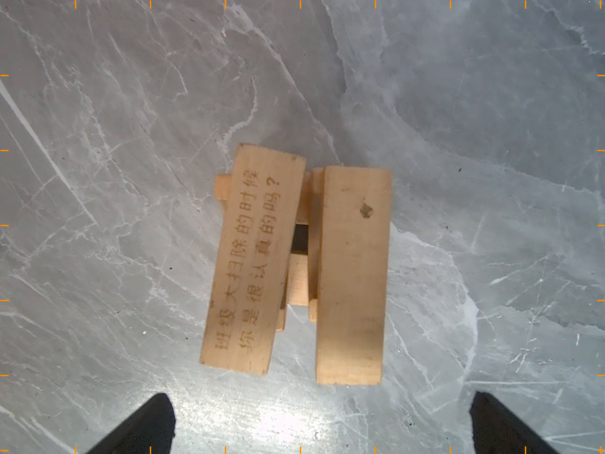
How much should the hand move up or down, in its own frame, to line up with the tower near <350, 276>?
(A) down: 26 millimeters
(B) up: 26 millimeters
B

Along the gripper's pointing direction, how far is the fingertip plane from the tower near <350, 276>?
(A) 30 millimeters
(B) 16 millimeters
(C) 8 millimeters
A

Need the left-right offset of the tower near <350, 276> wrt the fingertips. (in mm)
Right: 12 millimeters.

